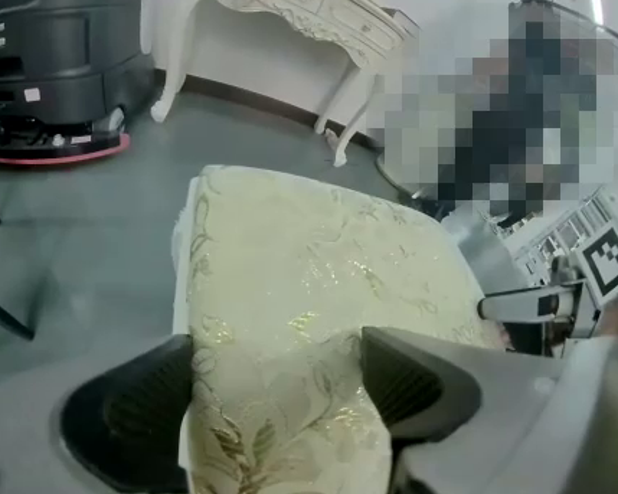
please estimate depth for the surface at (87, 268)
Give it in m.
0.342
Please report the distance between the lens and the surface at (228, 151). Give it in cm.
83.2
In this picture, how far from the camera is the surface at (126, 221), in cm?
45.2
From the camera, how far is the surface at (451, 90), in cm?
102.4
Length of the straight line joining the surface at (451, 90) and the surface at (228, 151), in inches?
52.4
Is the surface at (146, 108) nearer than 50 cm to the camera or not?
No
